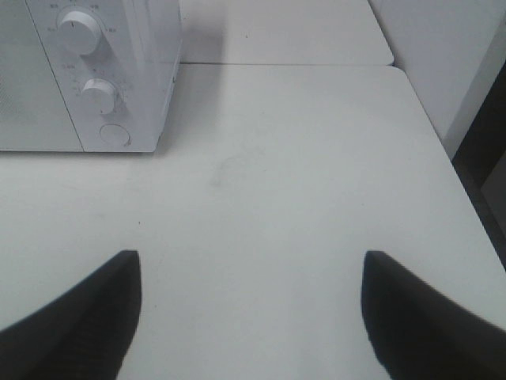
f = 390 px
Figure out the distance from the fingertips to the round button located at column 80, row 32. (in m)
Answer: 0.352 meters away.
